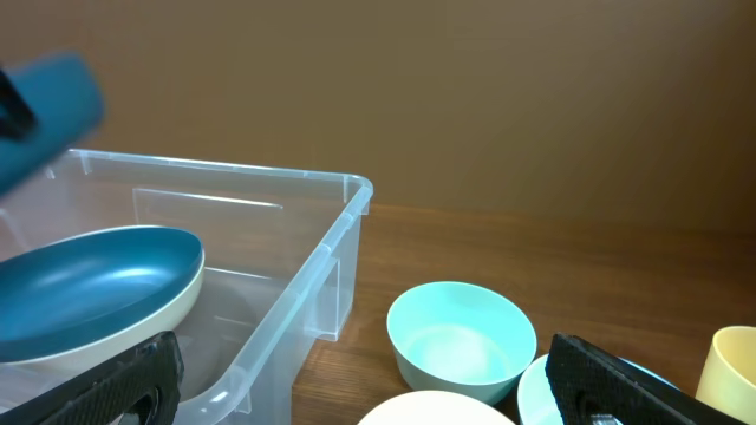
| the pale blue bowl @ (461, 331) left or right of hand | right |
| the yellow cup alignment move from the tool axis | 8.5 inches right and 5.0 inches down |
| fingertip plane to the yellow cup | 3.8 inches |
